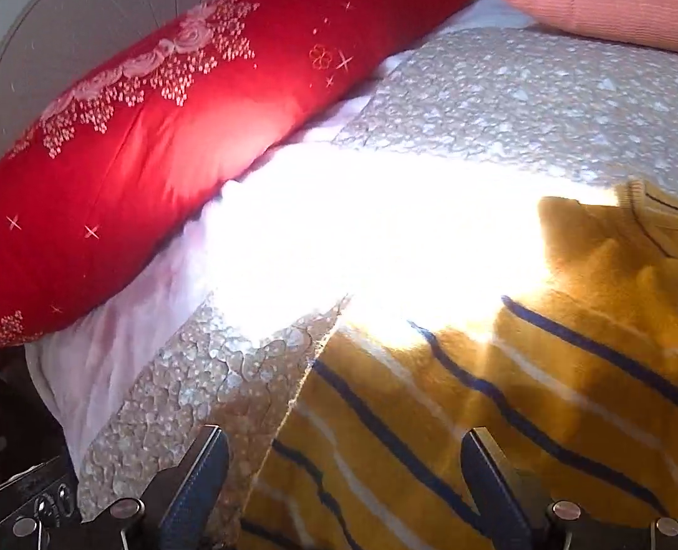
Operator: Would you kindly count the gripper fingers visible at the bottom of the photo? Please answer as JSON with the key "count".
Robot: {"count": 2}
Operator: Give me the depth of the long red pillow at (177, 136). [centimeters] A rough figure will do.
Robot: 35
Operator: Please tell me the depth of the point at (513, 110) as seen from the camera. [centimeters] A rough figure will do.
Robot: 36
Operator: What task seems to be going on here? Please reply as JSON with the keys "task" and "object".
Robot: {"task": "handling a garment laid on a bed, possibly to fold or pick it up", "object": "striped mustard knitted garment"}
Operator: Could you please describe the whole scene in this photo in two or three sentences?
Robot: A mustard-coloured knitted garment with dark blue and pale stripes lies on a bed covered with a pebble-patterned, greyish-beige cover, with two dark gripper fingers in the foreground. A long red pillow with floral decoration lies along the upper left, and part of a pink ribbed item shows at the top right. A very bright patch of light washes out the middle of the view.
